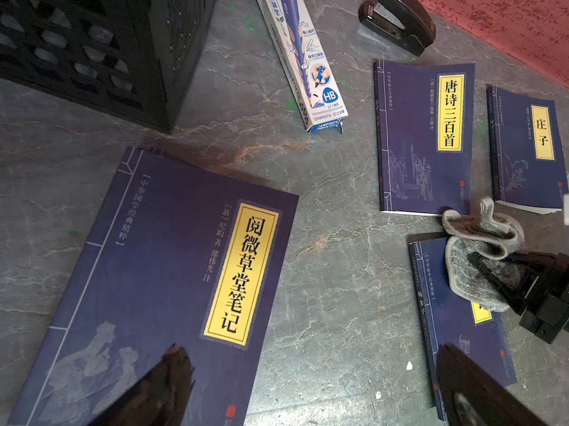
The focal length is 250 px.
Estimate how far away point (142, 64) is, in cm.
14.4
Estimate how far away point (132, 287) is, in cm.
16.7
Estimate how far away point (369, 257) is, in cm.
28.4
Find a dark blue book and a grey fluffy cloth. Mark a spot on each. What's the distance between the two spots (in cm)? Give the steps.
Dark blue book: at (526, 144), depth ≈ 41.7 cm
Grey fluffy cloth: at (488, 232), depth ≈ 29.8 cm
Gap in the image plane ≈ 19.5 cm
Depth gap = 41.7 − 29.8 = 11.9 cm
Distance = √(gap in the image plane² + depth gap²) = √(19.5² + 11.9²) = 22.8 cm
